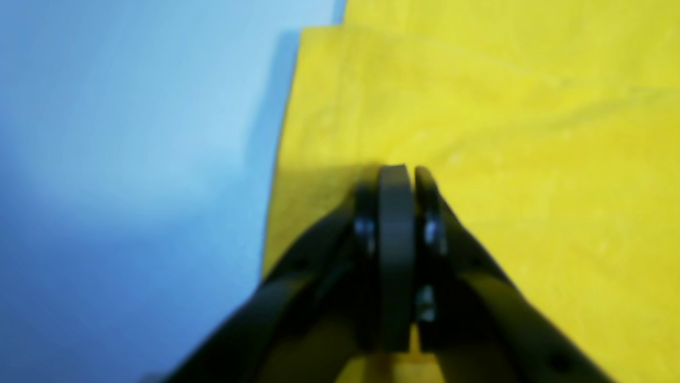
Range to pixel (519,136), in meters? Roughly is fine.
I'd say 0.13 meters.
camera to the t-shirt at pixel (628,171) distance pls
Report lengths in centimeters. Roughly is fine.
13 centimeters or so.
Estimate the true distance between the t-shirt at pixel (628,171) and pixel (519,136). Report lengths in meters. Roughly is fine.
Looks like 0.04 meters.
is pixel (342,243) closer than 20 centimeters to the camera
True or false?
True
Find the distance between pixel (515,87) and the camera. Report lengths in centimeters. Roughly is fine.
Its depth is about 13 centimeters.
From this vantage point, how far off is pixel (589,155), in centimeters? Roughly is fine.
It's 13 centimeters away.
